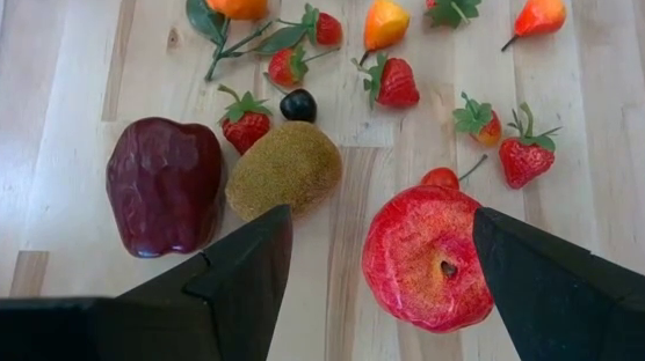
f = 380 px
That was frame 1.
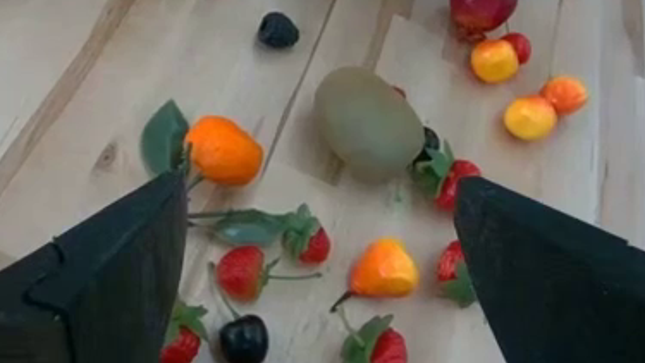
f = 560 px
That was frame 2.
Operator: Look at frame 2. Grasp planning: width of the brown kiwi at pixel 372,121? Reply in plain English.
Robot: About 0.072 m, judging by the image.
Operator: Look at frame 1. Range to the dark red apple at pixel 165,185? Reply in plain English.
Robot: About 0.208 m.
